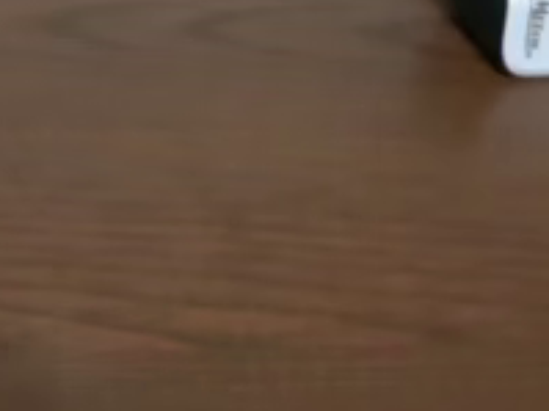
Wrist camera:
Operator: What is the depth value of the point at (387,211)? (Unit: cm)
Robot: 40.4 centimetres
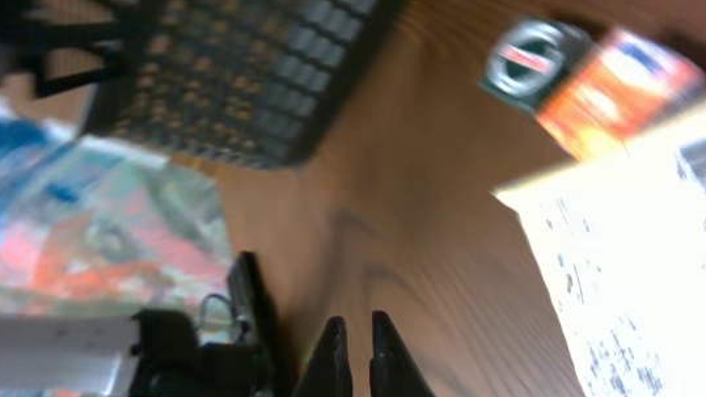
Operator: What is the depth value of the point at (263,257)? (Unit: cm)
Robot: 62.9 centimetres
